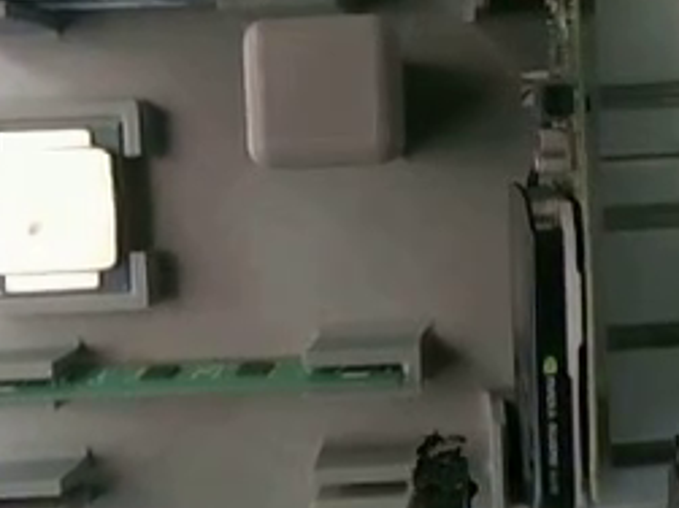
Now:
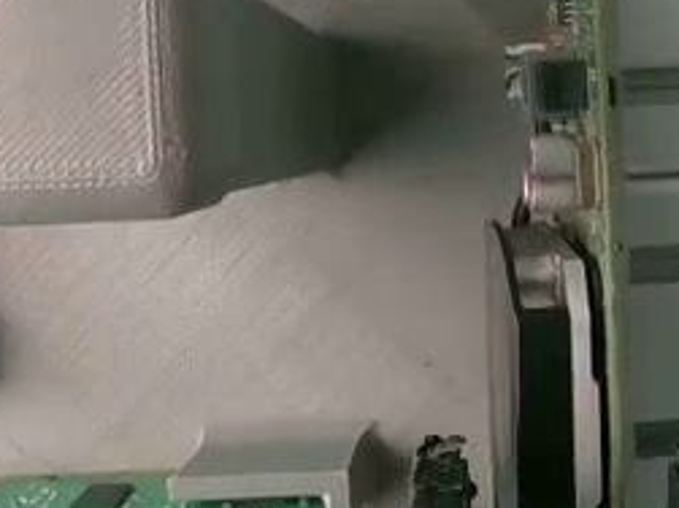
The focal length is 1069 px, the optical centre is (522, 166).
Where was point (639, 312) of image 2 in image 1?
[609, 248]
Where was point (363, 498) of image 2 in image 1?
[427, 373]
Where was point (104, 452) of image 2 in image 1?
[250, 343]
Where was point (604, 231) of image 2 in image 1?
[584, 188]
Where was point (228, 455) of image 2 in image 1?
[337, 341]
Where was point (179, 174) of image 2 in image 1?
[387, 145]
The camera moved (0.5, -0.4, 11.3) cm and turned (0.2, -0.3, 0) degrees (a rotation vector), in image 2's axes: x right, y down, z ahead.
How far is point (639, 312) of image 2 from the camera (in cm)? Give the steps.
Same point in image 1: (609, 248)
Lens distortion: small
Corrected for the turn = (609, 248) rotated by (-0.2, 0.3, 0) degrees = (615, 252)
Parallax in y = 252 - 312 = -60 px
Pixels from centre = 252 - 166 = 86 px
Depth = (focal length · move down - pixels from centre · move ahead) / parallax = (1069 · (-0.4) - 86 · 11.3) / (-60) = (-427.6 - 971.8) / (-60) = -1399.4 / (-60) = 23.3 cm
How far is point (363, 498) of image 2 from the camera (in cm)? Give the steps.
Same point in image 1: (427, 373)
Lens distortion: small
Corrected for the turn = (427, 373) rotated by (-0.2, 0.3, 0) degrees = (433, 377)
Parallax in y = 377 - 498 = -121 px
Pixels from centre = 377 - 166 = 211 px
Depth = (focal length · move down - pixels from centre · move ahead) / parallax = (1069 · (-0.4) - 211 · 11.3) / (-121) = (-427.6 - 2384.3) / (-121) = -2811.9 / (-121) = 23.2 cm
